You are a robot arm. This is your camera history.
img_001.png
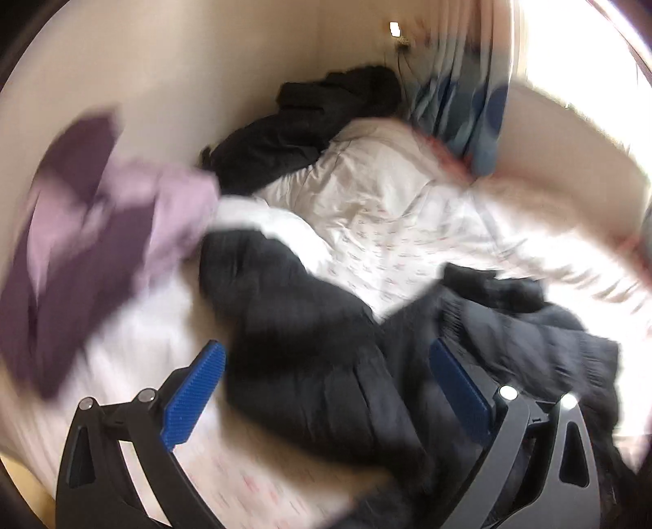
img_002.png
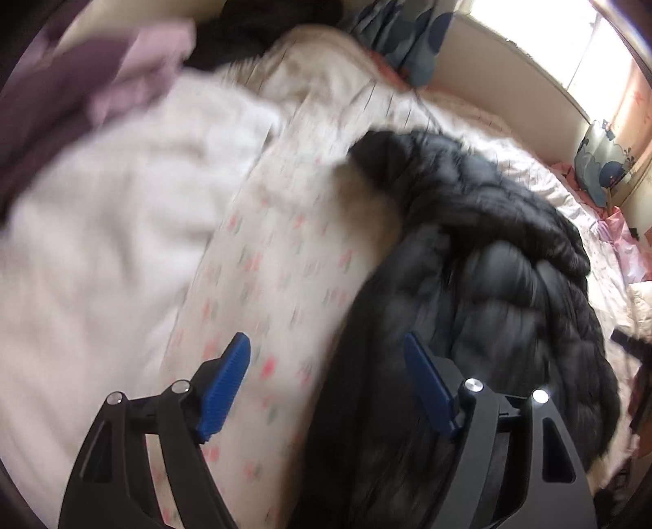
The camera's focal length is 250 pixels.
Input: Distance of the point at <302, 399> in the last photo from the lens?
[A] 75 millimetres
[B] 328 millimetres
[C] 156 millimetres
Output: C
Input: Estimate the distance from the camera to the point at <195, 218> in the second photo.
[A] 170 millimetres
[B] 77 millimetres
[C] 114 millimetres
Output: A
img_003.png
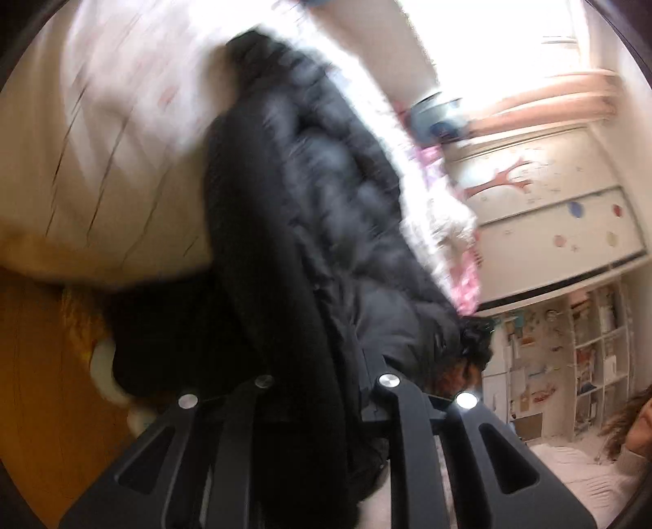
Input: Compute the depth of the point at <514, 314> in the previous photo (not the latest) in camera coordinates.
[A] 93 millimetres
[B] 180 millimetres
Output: B
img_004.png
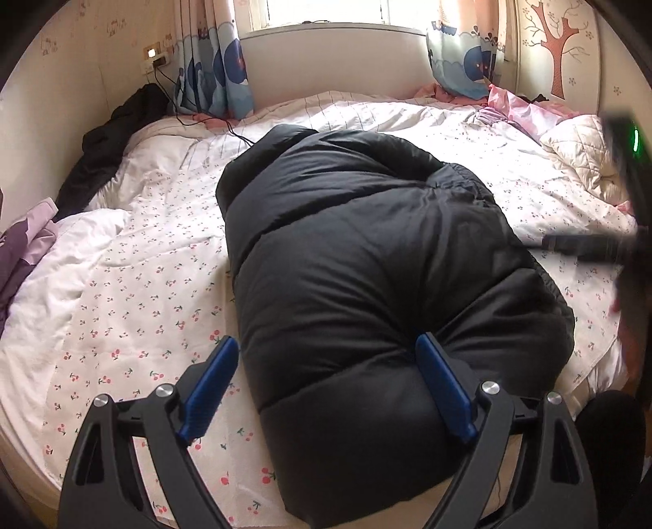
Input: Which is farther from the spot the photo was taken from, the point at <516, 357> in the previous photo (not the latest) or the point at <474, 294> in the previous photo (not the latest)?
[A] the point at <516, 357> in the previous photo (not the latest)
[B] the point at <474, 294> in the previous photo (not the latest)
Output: A
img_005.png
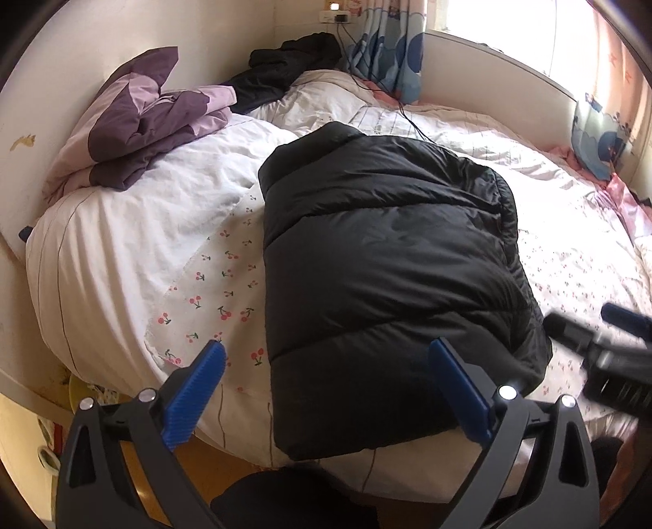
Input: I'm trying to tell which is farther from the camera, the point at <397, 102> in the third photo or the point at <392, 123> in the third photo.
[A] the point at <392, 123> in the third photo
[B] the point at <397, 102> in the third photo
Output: B
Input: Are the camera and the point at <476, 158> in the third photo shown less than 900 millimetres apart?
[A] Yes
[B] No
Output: B
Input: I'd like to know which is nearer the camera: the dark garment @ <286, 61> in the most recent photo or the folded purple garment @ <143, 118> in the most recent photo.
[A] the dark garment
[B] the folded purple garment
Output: B
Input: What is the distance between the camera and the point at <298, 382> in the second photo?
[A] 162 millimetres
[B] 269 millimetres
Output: A
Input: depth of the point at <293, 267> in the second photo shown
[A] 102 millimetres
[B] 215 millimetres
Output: B
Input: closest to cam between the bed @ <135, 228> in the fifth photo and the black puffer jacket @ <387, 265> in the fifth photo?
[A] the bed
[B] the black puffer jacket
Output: B
